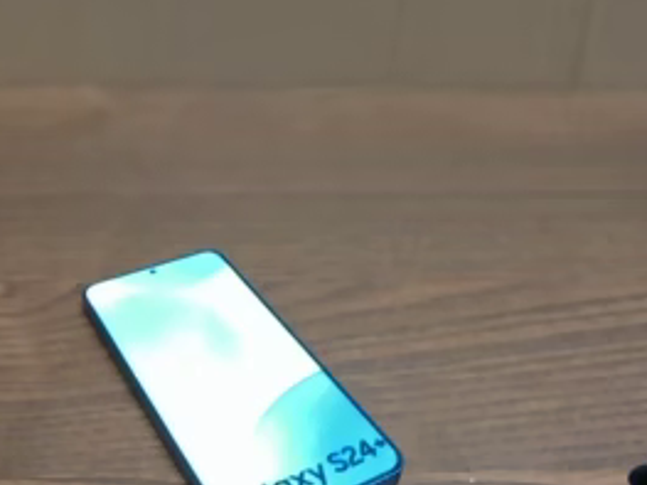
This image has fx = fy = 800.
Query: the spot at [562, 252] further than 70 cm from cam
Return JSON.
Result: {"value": false}
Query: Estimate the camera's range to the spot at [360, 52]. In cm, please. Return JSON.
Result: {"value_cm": 60.8}
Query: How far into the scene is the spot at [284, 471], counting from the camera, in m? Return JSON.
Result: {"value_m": 0.302}
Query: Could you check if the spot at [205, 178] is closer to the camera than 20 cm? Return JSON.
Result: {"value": false}
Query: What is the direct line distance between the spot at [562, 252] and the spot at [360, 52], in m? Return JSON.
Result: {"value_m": 0.237}
